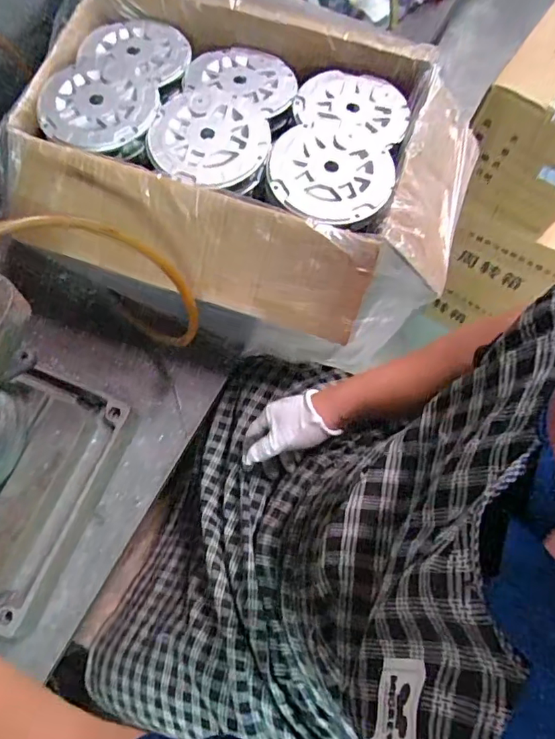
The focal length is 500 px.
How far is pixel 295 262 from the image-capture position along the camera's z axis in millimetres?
552

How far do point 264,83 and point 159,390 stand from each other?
0.41 metres

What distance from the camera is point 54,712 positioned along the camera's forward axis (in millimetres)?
249

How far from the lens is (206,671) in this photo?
1.722 ft

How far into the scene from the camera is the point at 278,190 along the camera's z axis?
1.848 feet

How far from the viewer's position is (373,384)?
543mm

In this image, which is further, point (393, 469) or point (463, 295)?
point (463, 295)

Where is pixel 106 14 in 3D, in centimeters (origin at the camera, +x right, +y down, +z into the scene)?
(-22.0, -44.5, 66.5)

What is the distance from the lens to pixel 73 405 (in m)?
0.62

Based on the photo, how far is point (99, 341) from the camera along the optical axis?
2.256 feet

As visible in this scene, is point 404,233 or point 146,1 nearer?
point 404,233

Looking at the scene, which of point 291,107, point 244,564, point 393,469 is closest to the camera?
point 393,469

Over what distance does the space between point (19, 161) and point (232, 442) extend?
0.42 metres

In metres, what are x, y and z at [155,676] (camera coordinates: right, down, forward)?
(-0.144, 0.365, 0.558)

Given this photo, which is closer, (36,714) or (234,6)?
(36,714)

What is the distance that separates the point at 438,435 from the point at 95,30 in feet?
2.18

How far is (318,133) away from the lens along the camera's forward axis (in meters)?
0.59

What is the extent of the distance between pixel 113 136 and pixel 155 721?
2.211 ft

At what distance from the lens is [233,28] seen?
0.65m

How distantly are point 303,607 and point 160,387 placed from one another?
381 mm

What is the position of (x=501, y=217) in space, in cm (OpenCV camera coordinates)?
(45.0, -30.0, 108.5)

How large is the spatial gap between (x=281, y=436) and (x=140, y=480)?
0.690 ft

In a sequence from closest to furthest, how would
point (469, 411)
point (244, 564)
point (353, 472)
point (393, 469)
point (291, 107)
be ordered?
point (469, 411)
point (393, 469)
point (353, 472)
point (244, 564)
point (291, 107)
